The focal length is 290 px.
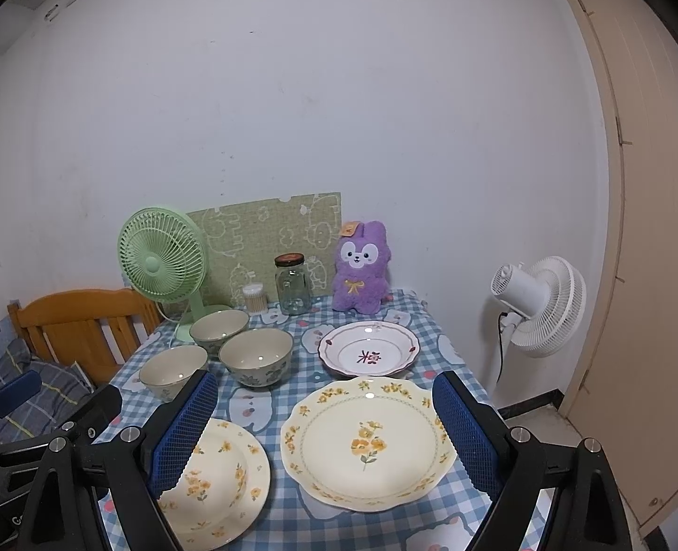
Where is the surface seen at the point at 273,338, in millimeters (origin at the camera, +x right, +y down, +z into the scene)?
(-115, 110, 491)

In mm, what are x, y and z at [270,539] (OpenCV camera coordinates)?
(-67, 268, 195)

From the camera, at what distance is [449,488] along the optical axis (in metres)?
0.241

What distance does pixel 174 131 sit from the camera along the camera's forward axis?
2.008 feet

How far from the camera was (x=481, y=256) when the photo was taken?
798 mm

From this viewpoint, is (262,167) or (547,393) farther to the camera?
(547,393)

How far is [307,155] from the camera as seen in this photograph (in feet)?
2.219

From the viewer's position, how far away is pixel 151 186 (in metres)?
0.651

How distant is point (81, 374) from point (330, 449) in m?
1.081

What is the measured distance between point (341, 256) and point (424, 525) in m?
0.581

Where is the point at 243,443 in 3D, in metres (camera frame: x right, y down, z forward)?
(-0.115, 0.203, 0.294)

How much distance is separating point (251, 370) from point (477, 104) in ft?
2.827

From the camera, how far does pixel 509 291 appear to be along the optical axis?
636mm

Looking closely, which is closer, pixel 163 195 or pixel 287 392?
pixel 287 392

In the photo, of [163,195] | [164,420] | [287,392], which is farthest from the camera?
[163,195]

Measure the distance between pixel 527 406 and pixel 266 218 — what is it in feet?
4.526

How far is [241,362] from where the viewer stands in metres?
0.460

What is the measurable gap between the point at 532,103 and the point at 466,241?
53.9 centimetres

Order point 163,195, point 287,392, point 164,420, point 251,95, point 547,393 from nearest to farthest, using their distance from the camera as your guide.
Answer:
1. point 164,420
2. point 287,392
3. point 251,95
4. point 163,195
5. point 547,393

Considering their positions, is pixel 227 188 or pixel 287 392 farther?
pixel 227 188

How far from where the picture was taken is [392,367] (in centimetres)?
46.3

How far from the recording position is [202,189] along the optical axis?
2.215 feet

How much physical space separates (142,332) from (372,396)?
30.92 inches
